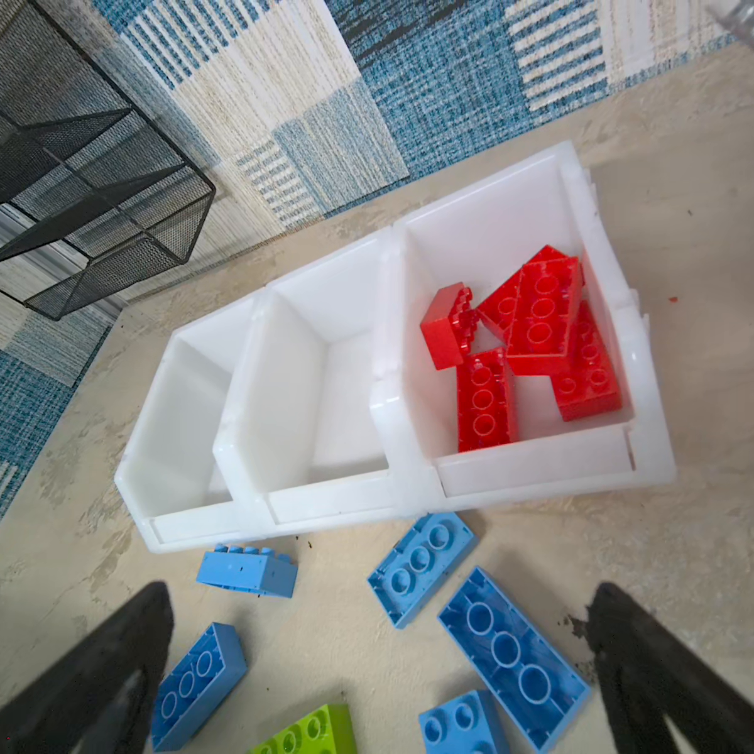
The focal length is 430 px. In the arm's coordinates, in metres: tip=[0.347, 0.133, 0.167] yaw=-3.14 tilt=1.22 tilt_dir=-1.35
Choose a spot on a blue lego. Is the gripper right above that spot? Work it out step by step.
Blue lego: at (533, 682)
Spot straight below the gripper: (533, 678)
Error right in the picture ~ 0.000 m
Error up in the picture ~ -0.001 m
Picture right, in the arm's axes = (cos(yaw), sin(yaw)) = (cos(-3.14), sin(-3.14)) = (-1.000, -0.002)
Picture up, in the arm's axes = (-sin(yaw), cos(yaw)) = (0.002, -1.000)
Move = error right * picture right + error up * picture up = 0.000 * (-1.000, -0.002) + (-0.001) * (0.002, -1.000) = (0.000, 0.001) m
New position = tip + move = (0.347, 0.133) + (0.000, 0.001) = (0.347, 0.134) m
Length of the move = sqrt(0.000**2 + 0.001**2) = 0.001 m
Lined up (within 0.02 m)? 0.001 < 0.02, so yes
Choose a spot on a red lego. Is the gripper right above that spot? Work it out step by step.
Red lego: at (482, 375)
Spot straight below the gripper: (533, 678)
Error right in the picture ~ 0.006 m (measured in the arm's xy plane; from this camera angle, the point appears left of the landing spot)
Error up in the picture ~ 0.148 m
Picture right, in the arm's axes = (cos(yaw), sin(yaw)) = (cos(-3.14), sin(-3.14)) = (-1.000, -0.002)
Picture up, in the arm's axes = (-sin(yaw), cos(yaw)) = (0.002, -1.000)
Move = error right * picture right + error up * picture up = 0.006 * (-1.000, -0.002) + 0.148 * (0.002, -1.000) = (-0.006, -0.148) m
New position = tip + move = (0.347, 0.133) + (-0.006, -0.148) = (0.341, -0.015) m
Length of the move = sqrt((-0.006)**2 + (-0.148)**2) = 0.148 m
Lined up (within 0.02 m)? 0.148 >= 0.02, so no
